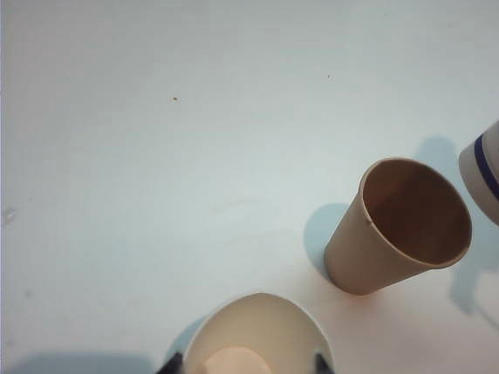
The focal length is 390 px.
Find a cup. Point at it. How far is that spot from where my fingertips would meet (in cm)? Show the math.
Where the fingertips would meet: pixel (247, 368), depth ≈ 9.5 cm
Cup: pixel (404, 227), depth ≈ 29.7 cm
Ahead = object depth − fingertip depth = 29.7 − 9.5 = 20.2 cm
Right of the fingertips ≈ 9.7 cm
Down from the fingertips ≈ -2.5 cm
Total distance = √(ahead² + right² + down²) = √(20.2² + 9.7² + (-2.5)²) = 22.5 cm
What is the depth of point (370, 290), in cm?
29.2
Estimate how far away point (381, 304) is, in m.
0.31
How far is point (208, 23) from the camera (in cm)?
41.3
